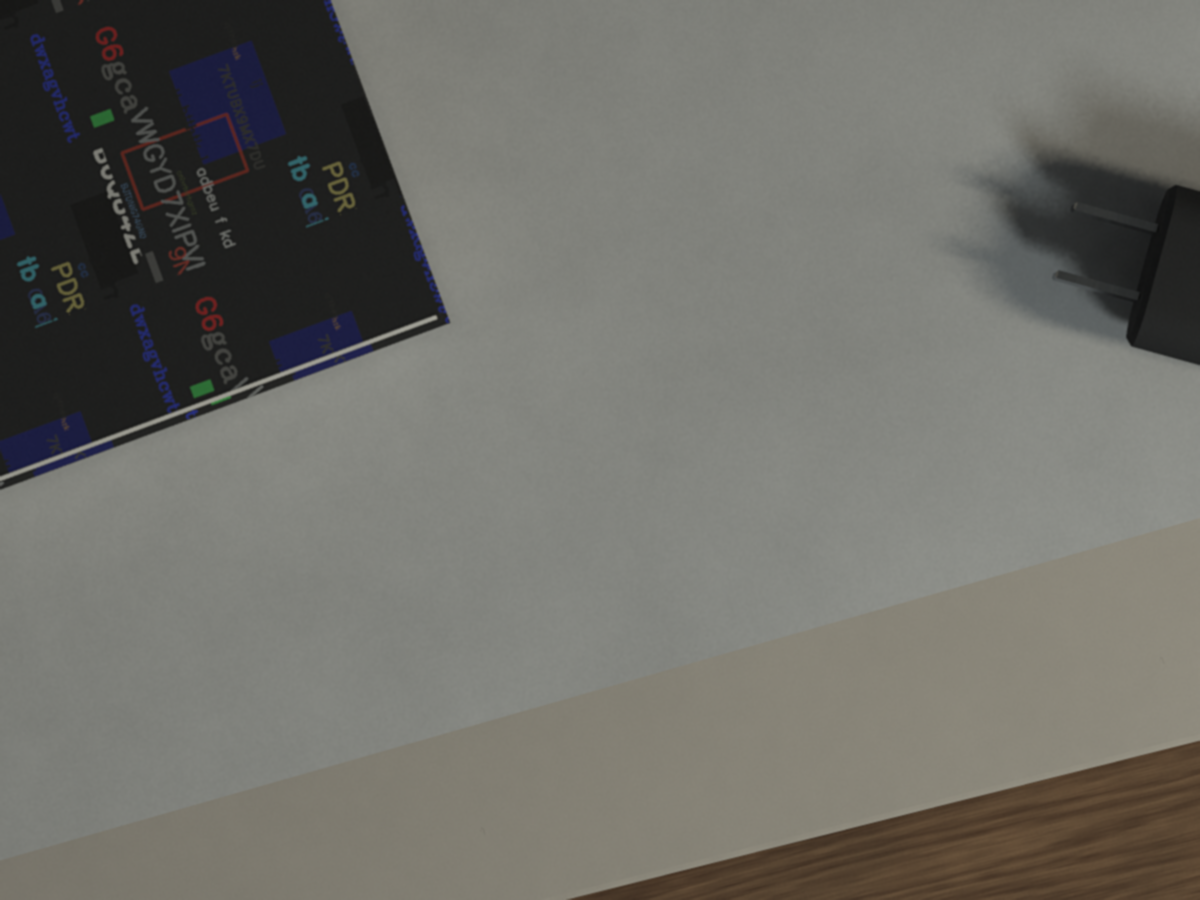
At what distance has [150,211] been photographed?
2.546 feet

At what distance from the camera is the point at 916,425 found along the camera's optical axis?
2.661ft

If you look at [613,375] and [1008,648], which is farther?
[1008,648]

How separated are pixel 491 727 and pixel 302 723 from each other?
1.821 feet

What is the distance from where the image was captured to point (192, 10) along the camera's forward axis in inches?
30.58

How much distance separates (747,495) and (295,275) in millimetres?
95

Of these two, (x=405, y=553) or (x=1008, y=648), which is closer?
(x=405, y=553)

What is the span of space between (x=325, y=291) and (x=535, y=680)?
0.085 m

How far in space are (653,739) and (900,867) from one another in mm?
884

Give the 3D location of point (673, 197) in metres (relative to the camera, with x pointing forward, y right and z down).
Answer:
(0.812, 0.013, -0.046)

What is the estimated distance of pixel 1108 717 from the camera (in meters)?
1.363

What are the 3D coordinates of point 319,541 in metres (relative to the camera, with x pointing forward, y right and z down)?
(0.811, -0.051, 0.017)

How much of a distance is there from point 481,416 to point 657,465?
33 mm

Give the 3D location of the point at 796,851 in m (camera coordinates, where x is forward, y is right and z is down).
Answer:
(2.228, 0.098, 0.201)

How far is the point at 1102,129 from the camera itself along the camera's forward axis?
0.812 metres

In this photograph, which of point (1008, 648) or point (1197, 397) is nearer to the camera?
point (1197, 397)

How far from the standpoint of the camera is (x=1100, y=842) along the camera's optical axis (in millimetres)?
2228

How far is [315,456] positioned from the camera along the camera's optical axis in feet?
2.660

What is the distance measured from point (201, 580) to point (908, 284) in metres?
0.140

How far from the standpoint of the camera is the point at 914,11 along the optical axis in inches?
32.00

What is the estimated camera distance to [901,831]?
7.312 ft
